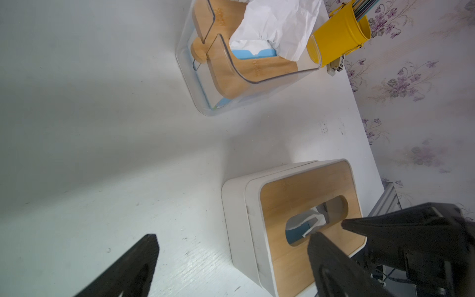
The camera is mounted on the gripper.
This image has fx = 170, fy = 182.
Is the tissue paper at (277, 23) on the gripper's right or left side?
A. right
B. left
A
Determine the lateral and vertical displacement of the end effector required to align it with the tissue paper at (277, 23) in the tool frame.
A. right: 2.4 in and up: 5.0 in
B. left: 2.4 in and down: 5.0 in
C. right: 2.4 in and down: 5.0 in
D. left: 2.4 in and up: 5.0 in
A
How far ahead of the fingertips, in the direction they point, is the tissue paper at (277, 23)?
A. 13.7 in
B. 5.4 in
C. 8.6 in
C
